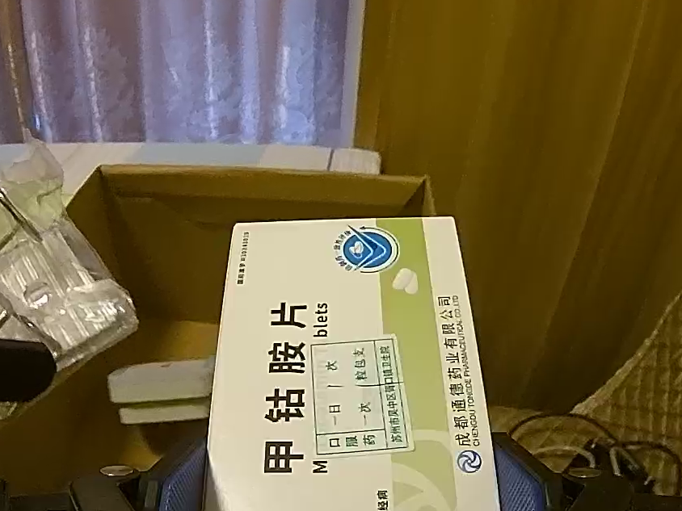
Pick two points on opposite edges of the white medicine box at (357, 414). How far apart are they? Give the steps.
True span ≈ 6.2 cm
Endpoints: (210, 420), (486, 409)
Span in pixels = √((486 − 210)² + (420 − 409)²) = 276 px
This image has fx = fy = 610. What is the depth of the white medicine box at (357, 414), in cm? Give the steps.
Depth = focal length × true span / span in pixels = 610 × 6.2 / 276 = 13.7 cm
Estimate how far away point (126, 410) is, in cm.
32.0
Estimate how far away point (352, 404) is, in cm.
13.4
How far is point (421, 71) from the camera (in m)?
0.597
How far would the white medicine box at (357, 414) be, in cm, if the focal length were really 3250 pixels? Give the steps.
Depth = focal length × true span / span in pixels = 3250 × 6.2 / 276 = 73.0 cm
